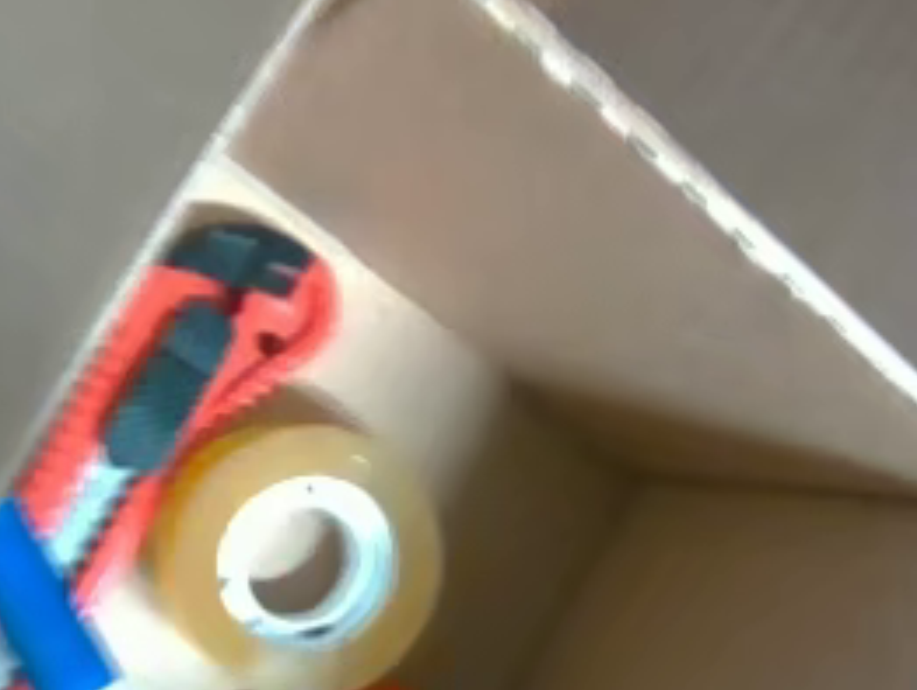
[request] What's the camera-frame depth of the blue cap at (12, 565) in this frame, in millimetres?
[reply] About 198 mm from the camera.
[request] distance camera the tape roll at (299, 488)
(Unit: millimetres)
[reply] Estimated at 223 mm.
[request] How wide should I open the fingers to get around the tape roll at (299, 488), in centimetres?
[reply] Maybe 5.8 cm.
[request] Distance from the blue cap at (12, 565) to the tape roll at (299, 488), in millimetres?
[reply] Best guess: 57 mm.
